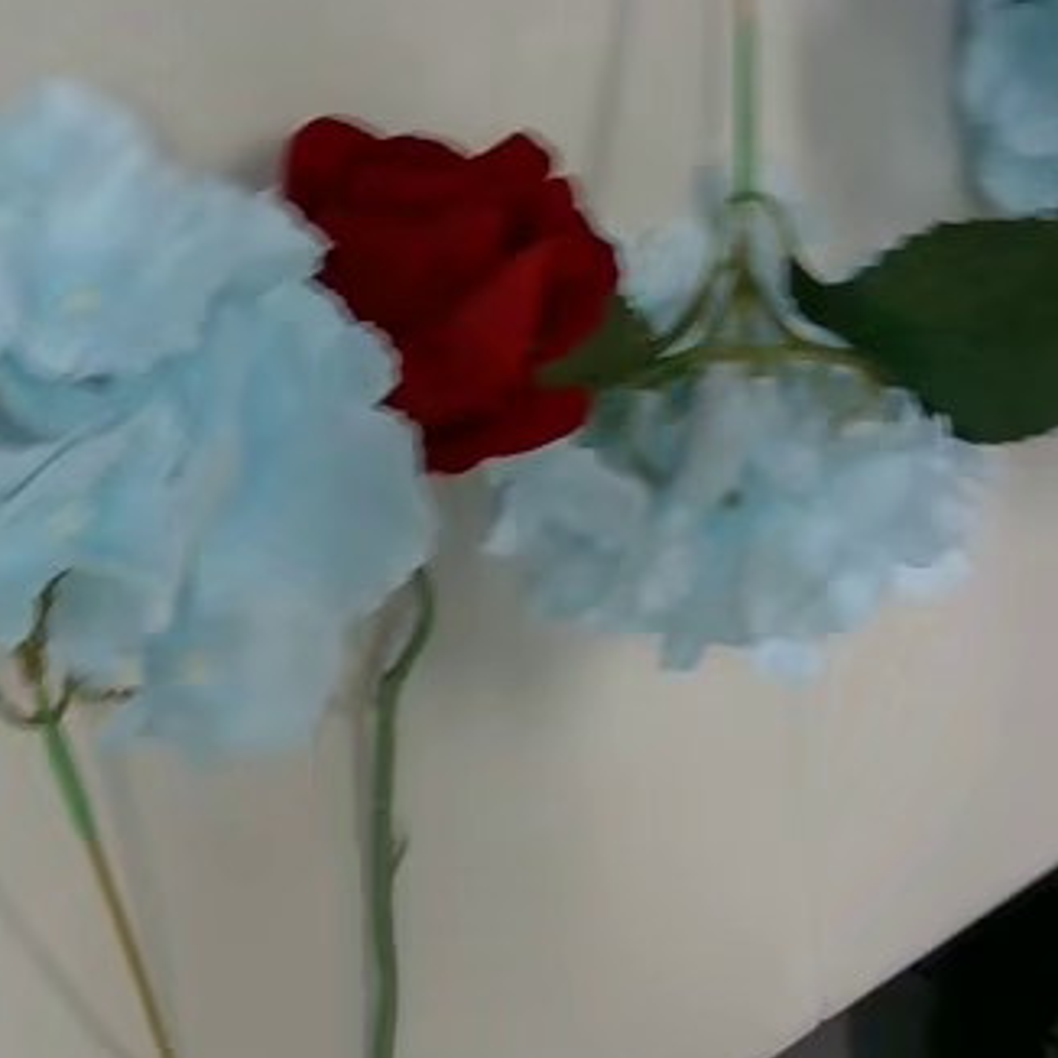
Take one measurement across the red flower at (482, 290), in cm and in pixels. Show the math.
True size ~ 7.9 cm
Opposite edges: (399, 137), (563, 440)
Apparent size = sqrt((563 - 399)**2 + (440 - 137)**2) = 345 px
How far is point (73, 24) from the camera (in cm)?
27.9
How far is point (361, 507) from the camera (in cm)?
19.7
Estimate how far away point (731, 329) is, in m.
0.327
